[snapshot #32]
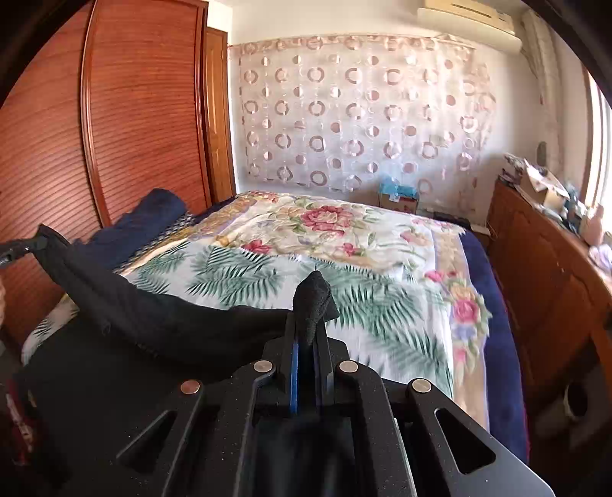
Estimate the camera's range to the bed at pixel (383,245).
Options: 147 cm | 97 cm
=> 97 cm
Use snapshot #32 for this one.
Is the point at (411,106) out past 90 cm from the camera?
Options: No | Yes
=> Yes
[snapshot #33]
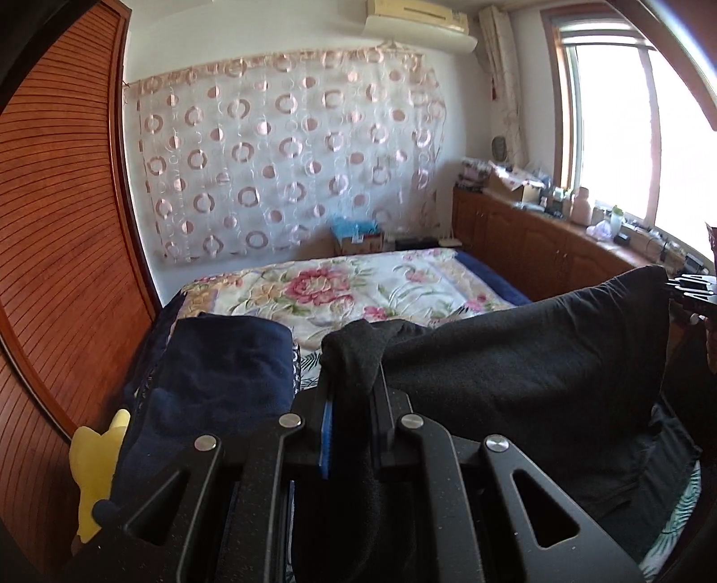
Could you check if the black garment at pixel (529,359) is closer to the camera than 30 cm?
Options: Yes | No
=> Yes
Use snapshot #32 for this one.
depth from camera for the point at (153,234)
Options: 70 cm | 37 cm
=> 37 cm
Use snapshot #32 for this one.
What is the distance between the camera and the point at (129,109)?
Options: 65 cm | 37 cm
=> 65 cm
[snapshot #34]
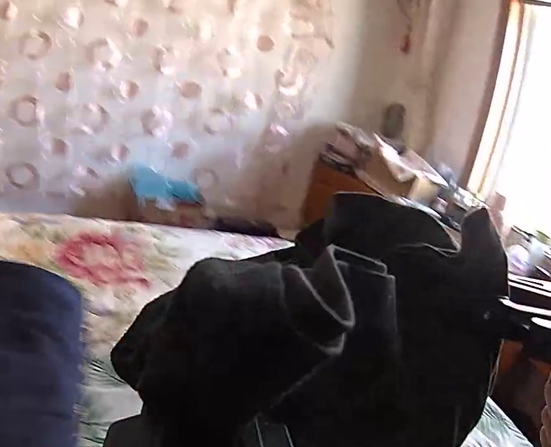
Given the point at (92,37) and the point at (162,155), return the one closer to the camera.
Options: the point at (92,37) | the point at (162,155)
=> the point at (92,37)
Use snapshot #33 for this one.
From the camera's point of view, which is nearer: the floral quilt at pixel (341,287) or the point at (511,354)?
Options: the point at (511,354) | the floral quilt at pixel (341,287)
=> the point at (511,354)
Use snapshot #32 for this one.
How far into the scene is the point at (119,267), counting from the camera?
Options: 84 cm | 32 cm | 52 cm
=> 32 cm
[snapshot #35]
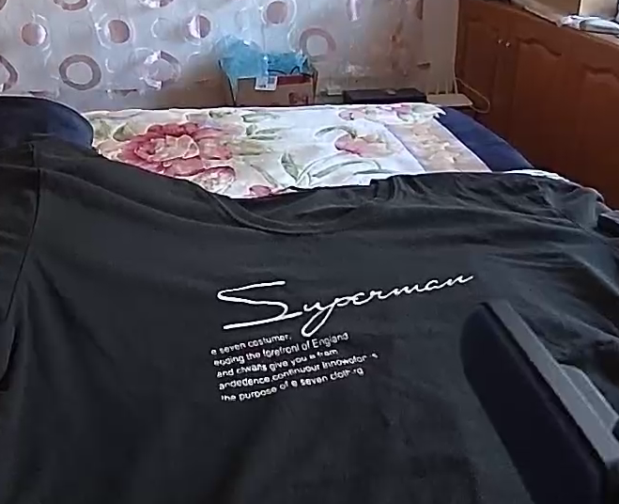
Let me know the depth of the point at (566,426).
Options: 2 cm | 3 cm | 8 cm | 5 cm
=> 8 cm
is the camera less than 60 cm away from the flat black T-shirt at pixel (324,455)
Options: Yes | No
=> Yes
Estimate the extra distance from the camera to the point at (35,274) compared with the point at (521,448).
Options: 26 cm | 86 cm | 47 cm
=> 26 cm
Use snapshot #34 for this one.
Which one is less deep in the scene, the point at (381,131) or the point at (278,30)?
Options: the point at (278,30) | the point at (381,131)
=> the point at (278,30)
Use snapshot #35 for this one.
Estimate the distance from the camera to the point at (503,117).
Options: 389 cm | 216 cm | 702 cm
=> 216 cm
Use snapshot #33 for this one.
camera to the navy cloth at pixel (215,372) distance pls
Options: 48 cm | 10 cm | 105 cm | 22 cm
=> 22 cm
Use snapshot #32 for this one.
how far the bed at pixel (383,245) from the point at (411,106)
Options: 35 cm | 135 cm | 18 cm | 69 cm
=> 135 cm
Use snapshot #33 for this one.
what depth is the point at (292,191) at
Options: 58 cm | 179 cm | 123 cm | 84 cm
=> 179 cm
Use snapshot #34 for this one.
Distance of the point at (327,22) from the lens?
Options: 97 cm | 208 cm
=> 208 cm
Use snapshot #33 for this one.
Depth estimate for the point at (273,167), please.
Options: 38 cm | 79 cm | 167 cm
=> 167 cm
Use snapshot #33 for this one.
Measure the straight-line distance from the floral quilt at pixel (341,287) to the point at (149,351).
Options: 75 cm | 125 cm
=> 75 cm
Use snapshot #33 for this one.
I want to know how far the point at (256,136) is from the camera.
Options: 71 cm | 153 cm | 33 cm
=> 153 cm
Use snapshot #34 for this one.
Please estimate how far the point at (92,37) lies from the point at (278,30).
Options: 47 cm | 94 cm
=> 94 cm
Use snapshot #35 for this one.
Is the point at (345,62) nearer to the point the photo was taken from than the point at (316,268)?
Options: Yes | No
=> No
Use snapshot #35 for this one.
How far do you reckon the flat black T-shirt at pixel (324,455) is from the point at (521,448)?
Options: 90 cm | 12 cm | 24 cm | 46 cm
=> 24 cm
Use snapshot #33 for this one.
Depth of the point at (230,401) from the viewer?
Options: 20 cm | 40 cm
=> 20 cm
